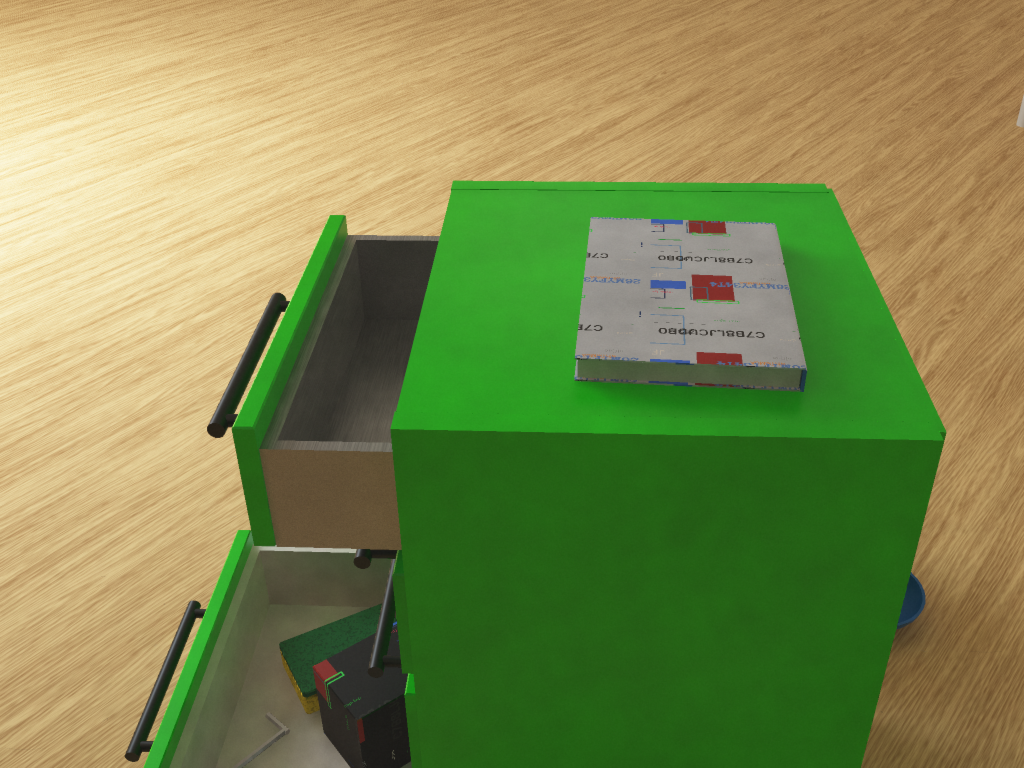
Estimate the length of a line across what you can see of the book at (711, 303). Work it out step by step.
Actual size ~ 11.7 cm
Edge pixels: (582, 297), (793, 307)
Size in pixels = sqrt((793 - 582)**2 + (307 - 297)**2) = 211 px
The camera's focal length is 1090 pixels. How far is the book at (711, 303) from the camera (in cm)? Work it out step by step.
Depth = focal length * actual size / size in pixels = 1090 * 11.7 / 211 = 60.4 cm
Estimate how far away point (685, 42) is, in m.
2.838
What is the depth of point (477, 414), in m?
0.542
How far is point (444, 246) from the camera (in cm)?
70.0
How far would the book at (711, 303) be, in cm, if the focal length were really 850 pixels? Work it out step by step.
Depth = focal length * actual size / size in pixels = 850 * 11.7 / 211 = 47.1 cm
